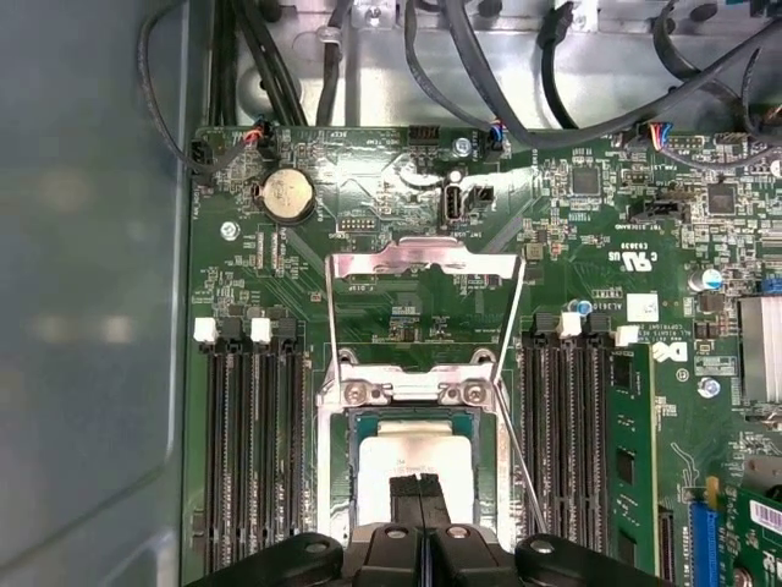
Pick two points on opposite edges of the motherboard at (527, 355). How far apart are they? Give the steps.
Actual span: about 23.0 cm
Opposite edges: (187, 353), (774, 357)
Span in pixels = sqrt((774 - 187)^2 + (357 - 353)^2) = 587 px
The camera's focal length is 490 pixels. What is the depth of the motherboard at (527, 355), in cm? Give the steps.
Distance = focal length * actual span / span in pixels = 490 * 23.0 / 587 = 19.2 cm
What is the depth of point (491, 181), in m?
0.200
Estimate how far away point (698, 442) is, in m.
0.194
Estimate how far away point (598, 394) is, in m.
0.190
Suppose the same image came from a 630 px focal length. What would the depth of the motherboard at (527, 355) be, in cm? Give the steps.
Distance = focal length * actual span / span in pixels = 630 * 23.0 / 587 = 24.7 cm
